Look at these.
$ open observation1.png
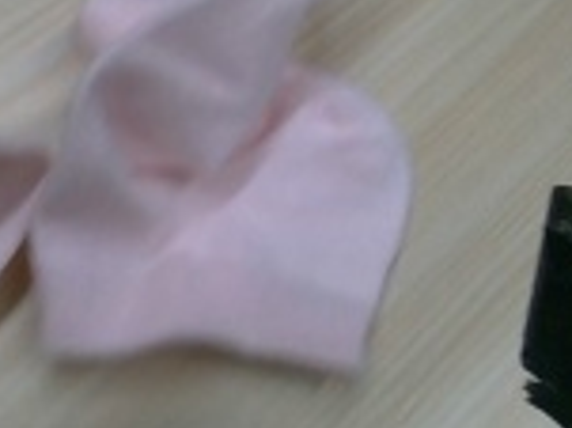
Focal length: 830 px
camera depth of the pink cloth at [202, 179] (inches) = 7.5
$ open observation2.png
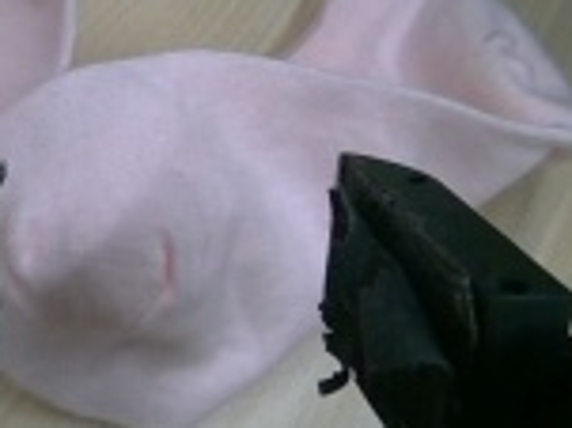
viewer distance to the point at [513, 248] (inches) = 3.4
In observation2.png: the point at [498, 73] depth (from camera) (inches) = 8.4
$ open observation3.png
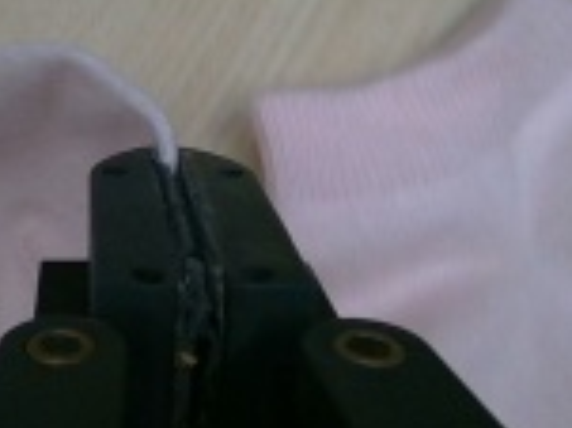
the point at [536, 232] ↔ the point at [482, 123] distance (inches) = 0.8
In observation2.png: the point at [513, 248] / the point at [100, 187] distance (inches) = 2.7
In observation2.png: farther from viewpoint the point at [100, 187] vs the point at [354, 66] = point at [354, 66]
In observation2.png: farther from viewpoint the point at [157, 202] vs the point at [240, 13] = point at [240, 13]
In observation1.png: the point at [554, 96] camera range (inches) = 8.8
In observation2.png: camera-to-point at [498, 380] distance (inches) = 3.1
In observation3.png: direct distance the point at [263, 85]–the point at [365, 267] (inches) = 1.4
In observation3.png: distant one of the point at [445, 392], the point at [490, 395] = point at [490, 395]
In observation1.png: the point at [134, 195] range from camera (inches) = 7.2
